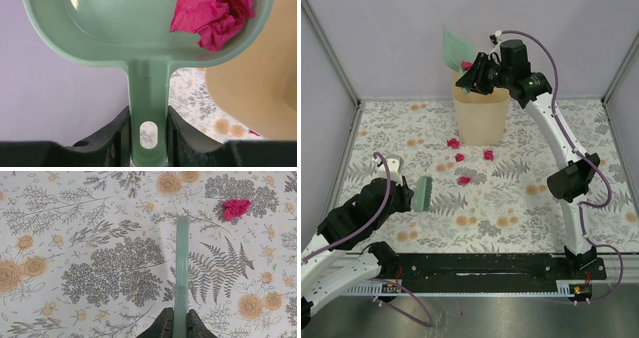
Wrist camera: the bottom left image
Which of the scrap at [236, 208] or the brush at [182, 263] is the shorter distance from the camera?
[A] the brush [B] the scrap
[A]
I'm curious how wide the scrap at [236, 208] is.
3.1 centimeters
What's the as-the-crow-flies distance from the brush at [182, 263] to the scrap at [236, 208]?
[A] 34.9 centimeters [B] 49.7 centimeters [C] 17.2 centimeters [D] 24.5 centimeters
[D]
